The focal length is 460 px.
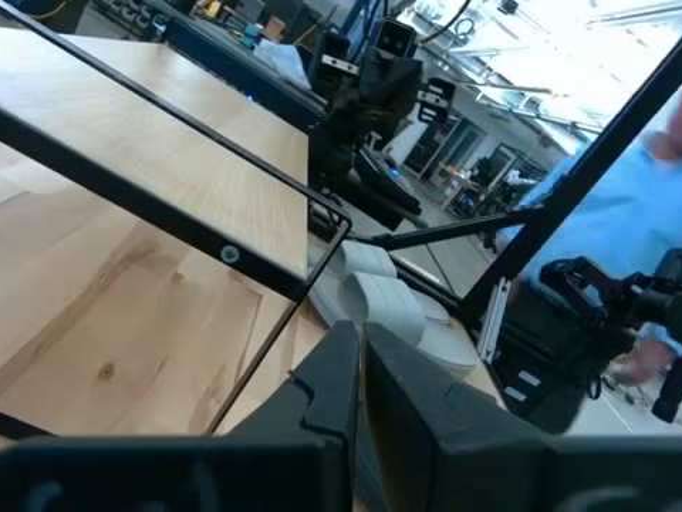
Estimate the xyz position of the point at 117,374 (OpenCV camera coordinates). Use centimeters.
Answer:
(-12.2, 6.5, 24.3)

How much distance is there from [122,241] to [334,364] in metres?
0.299

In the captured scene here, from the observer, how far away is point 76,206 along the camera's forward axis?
329mm

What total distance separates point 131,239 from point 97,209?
0.037 metres

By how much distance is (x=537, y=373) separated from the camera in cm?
79.2

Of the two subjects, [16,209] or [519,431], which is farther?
[16,209]

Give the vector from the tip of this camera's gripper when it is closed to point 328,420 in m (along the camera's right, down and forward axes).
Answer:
(-0.006, 0.002, -0.049)

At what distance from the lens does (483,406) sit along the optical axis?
67mm

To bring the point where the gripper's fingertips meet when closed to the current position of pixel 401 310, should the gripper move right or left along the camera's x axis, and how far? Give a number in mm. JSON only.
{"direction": "right", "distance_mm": 62}

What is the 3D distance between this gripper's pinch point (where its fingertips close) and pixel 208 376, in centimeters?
19.9

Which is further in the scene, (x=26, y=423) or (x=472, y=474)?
(x=26, y=423)

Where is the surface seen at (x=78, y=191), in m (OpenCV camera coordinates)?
(-0.203, -0.050, 0.344)

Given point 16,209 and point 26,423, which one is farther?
point 16,209

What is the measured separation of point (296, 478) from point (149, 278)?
311 millimetres

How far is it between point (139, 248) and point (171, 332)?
8.2 cm

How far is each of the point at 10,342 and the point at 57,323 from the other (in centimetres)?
2.7

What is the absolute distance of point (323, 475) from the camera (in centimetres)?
3.5

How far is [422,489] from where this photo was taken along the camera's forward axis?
64 millimetres

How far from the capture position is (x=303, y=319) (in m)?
0.392

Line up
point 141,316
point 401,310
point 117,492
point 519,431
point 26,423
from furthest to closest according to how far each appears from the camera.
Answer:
point 401,310
point 141,316
point 26,423
point 519,431
point 117,492

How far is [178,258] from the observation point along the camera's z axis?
1.164 feet

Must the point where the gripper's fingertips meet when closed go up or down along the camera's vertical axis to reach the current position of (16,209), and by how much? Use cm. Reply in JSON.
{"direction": "up", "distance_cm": 5.1}

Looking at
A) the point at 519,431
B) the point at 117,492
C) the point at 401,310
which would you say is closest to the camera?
the point at 117,492

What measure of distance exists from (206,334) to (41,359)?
103mm

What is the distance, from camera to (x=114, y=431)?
218mm

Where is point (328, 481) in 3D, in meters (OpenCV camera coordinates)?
(-0.001, 0.017, 0.035)

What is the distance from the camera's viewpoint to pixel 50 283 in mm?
262
